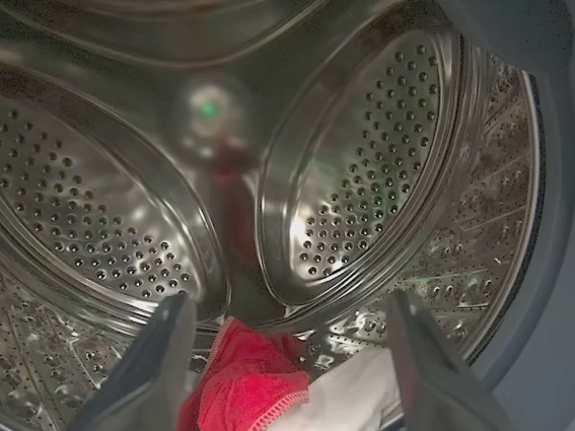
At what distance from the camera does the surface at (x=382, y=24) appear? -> Looks like 41.5 centimetres.
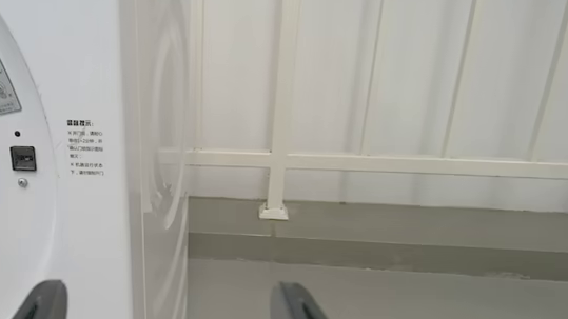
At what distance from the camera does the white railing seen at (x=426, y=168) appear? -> Looks like 129.8 centimetres.
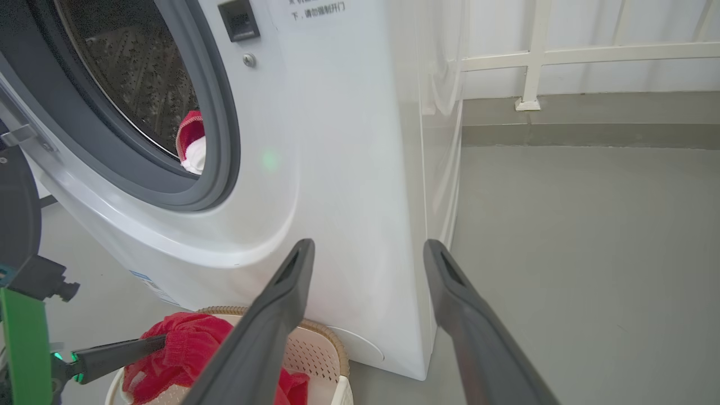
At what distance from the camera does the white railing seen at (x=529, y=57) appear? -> Looks like 73.1 centimetres.
